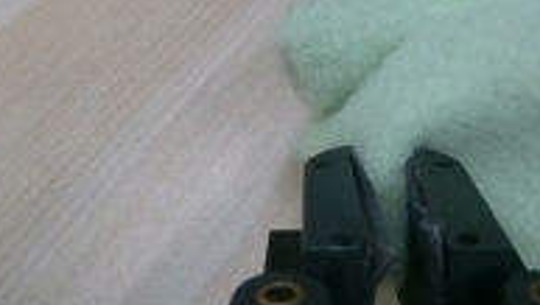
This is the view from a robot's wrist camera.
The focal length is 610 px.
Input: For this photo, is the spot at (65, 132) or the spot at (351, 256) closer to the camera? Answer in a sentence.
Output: Of the spot at (65, 132) and the spot at (351, 256), the camera is closer to the spot at (351, 256).
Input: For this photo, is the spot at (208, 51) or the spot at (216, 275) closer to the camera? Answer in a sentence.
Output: Of the spot at (208, 51) and the spot at (216, 275), the camera is closer to the spot at (216, 275).
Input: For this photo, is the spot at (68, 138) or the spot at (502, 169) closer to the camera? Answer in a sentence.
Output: Of the spot at (68, 138) and the spot at (502, 169), the camera is closer to the spot at (502, 169).
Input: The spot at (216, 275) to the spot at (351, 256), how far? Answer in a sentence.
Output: Taking depth into account, the spot at (216, 275) and the spot at (351, 256) are 63 mm apart.
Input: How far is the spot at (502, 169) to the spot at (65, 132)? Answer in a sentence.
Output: The segment joining the spot at (502, 169) and the spot at (65, 132) has a length of 97 mm.
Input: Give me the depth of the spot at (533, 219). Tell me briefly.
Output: The depth of the spot at (533, 219) is 96 mm.
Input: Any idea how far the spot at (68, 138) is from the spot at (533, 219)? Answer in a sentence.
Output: The distance from the spot at (68, 138) to the spot at (533, 219) is 101 mm.
